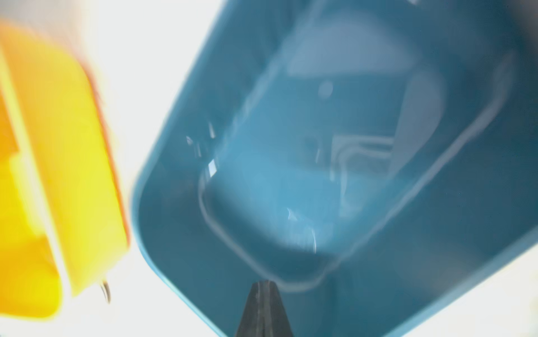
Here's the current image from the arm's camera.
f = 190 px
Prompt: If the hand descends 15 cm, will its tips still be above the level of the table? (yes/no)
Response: No.

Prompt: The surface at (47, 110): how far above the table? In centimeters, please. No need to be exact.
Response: It's 4 cm up.

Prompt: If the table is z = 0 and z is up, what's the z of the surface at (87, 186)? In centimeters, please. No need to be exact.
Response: It's 3 cm up.

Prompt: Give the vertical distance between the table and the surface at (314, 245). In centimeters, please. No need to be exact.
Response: Its height is 0 cm.

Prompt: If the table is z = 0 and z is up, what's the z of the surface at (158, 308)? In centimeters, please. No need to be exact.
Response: Its height is 0 cm.

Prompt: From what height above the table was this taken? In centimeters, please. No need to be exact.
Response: The camera is at 15 cm.

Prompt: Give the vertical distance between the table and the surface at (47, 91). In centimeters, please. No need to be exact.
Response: It's 4 cm up.

